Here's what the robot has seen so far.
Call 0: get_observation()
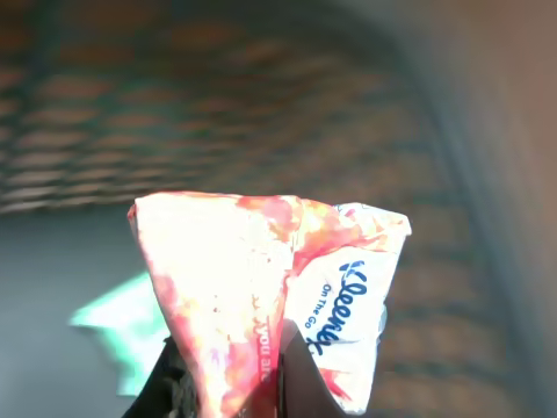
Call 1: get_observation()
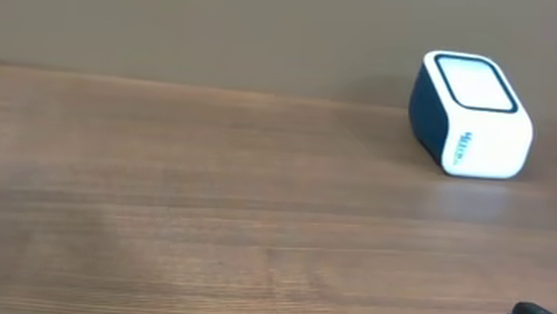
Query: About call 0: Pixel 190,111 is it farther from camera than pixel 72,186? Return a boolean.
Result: False
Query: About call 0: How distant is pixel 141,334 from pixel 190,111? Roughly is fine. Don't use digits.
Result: One hundred eighty-five millimetres.
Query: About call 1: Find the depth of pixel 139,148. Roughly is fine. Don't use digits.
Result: Four hundred eighty-one millimetres.
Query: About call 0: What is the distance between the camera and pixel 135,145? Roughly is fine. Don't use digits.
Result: Two hundred thirty millimetres.
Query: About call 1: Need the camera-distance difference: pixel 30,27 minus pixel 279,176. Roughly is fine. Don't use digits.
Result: Seventy-seven millimetres.
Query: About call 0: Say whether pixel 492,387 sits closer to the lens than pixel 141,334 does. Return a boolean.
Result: True
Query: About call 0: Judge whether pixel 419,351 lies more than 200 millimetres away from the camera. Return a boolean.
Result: True
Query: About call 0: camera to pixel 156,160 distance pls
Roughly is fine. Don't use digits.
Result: Two hundred fifty-eight millimetres.
